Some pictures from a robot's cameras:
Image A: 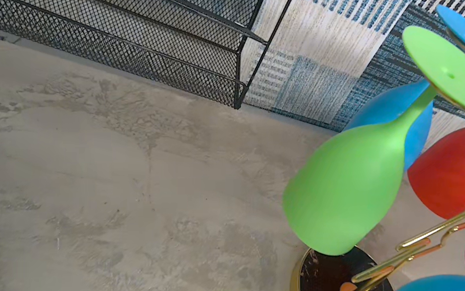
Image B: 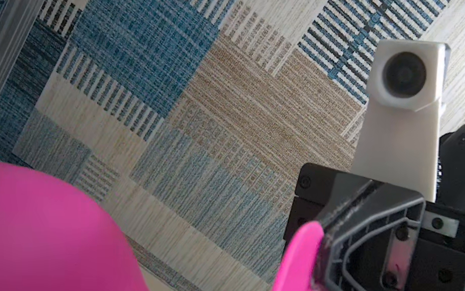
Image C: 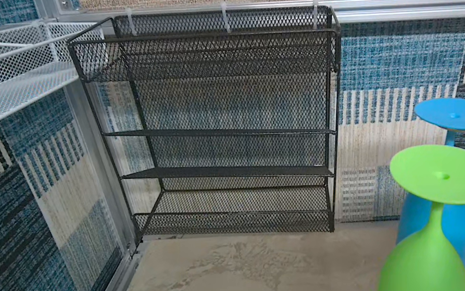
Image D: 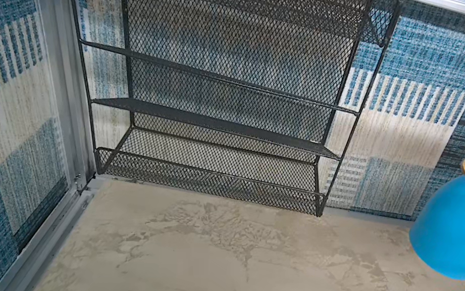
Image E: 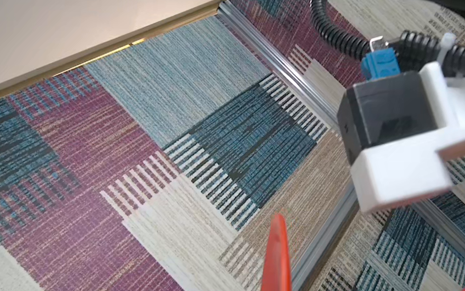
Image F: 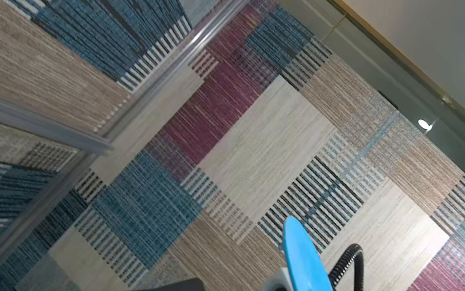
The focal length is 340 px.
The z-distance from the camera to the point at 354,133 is 0.800 metres.
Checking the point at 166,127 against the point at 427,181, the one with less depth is the point at 427,181.
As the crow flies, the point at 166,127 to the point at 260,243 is 0.363 metres.
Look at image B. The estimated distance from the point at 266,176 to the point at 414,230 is 0.517 metres.
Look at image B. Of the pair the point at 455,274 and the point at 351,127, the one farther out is the point at 351,127.
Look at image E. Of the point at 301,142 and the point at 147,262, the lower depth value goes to the point at 147,262.
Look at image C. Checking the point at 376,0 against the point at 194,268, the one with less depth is the point at 376,0.
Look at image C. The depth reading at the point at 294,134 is 0.563 metres.
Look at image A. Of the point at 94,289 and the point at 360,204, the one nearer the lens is the point at 360,204.
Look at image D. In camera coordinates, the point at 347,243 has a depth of 0.556 metres.
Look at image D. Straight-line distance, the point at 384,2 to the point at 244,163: 0.321 metres.
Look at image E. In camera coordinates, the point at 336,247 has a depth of 0.720 metres.
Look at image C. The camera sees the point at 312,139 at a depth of 0.605 metres.
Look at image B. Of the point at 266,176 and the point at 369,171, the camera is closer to the point at 369,171.
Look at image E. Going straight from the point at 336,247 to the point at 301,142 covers 0.252 metres.
